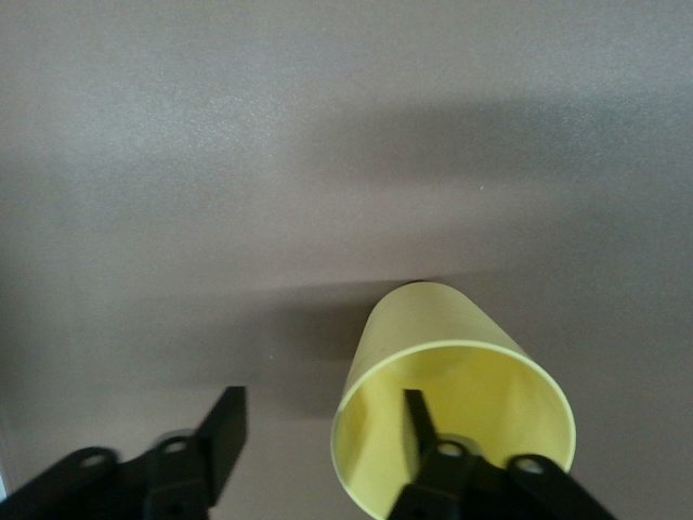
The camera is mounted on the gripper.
Query: Using depth, how far is the point at 366,398 from the point at 103,437 in millimeters? Answer in JSON.
Result: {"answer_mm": 160}
Query: Would you say the point at 103,437 sits under 500 millimetres away from the camera? Answer in JSON.
Result: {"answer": true}
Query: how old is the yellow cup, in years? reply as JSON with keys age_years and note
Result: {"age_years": null, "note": "can't tell the cup's age from a photo"}
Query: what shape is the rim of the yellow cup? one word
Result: Round
Query: So how far is the cup at 455,424 from the point at 127,16 in millimeters? Answer in JSON.
Result: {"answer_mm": 221}
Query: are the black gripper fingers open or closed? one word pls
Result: Open
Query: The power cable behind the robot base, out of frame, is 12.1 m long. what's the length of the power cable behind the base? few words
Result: 12.1 m long
Query: how about the cup at 455,424, is it farther than 100 millimetres from the camera
Answer in JSON.
Result: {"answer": true}
